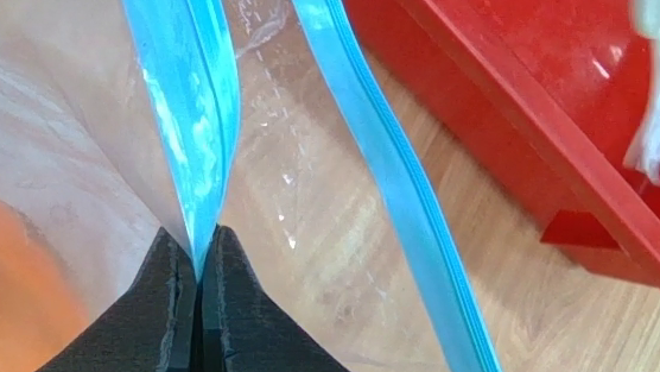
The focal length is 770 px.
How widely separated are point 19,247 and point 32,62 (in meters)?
0.069

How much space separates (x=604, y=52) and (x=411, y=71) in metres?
0.128

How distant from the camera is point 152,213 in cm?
29.8

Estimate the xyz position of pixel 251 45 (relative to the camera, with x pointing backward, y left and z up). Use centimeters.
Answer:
(-31.9, 3.4, 5.8)

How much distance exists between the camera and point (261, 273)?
1.059 ft

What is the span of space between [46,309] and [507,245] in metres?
0.220

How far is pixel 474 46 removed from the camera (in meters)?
0.277

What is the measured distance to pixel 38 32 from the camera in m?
0.275

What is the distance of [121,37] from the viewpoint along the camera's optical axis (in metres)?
0.292

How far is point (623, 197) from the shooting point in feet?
1.028

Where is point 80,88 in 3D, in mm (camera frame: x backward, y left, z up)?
(-283, 96, 37)

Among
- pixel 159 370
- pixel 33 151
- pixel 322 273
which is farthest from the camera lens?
pixel 322 273

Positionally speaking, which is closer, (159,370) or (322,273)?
(159,370)

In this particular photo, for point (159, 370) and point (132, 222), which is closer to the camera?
point (159, 370)

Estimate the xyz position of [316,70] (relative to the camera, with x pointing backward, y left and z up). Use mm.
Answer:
(-335, 7, 50)

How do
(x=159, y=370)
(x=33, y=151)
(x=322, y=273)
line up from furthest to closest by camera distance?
(x=322, y=273), (x=33, y=151), (x=159, y=370)

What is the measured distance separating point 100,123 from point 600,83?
257mm

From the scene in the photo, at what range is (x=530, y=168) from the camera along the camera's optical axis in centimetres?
34.6

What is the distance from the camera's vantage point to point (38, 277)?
0.899 feet

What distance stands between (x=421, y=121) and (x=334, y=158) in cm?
4.9

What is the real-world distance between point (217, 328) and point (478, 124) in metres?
0.259

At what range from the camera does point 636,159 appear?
42.4 centimetres

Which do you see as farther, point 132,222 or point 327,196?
point 327,196
